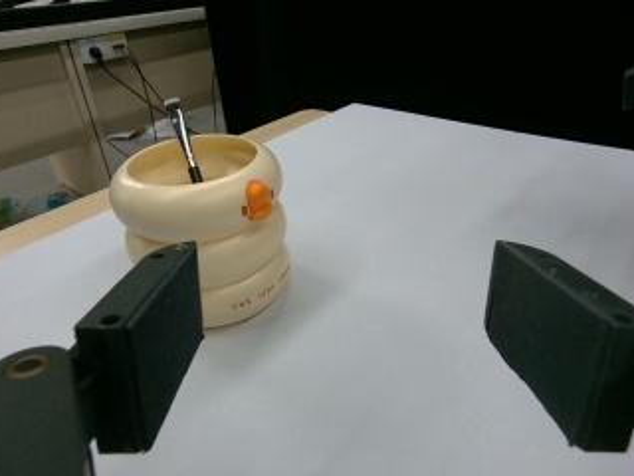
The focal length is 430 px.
[INFO] camera range to the spot at pixel (x=629, y=274): 309 millimetres
[INFO] nearest to cam (the spot at pixel (x=181, y=399)|the spot at pixel (x=113, y=306)): The spot at pixel (x=113, y=306)
[INFO] estimated depth of the spot at pixel (x=440, y=250): 342 millimetres
[INFO] the spot at pixel (x=70, y=80) z-depth: 1444 millimetres
